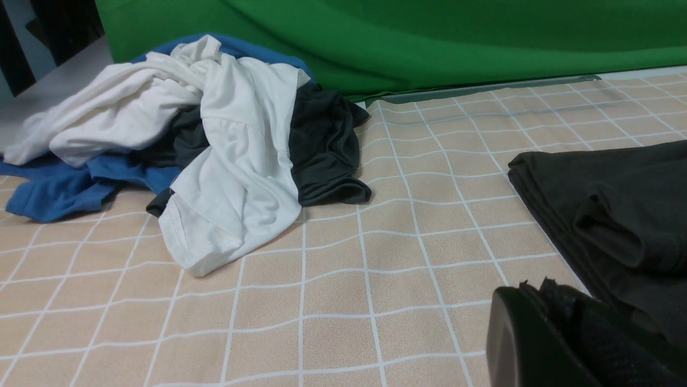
Question: I want to know how far point 552,23 is from the camera. Say it as you would aloud.
Answer: five hundred eighty-nine millimetres

Question: Which is at less depth: point 502,352 or point 58,141?
Answer: point 502,352

Question: Which one's further back, point 607,89 or point 91,177?
Answer: point 607,89

Question: What distance is point 48,33 from the camera at? Say it as you would aloud.
Answer: one thousand one hundred sixty-three millimetres

Question: How much distance separates the camera from point 379,119? Say it as you would aloud.
Answer: five hundred fifty-three millimetres

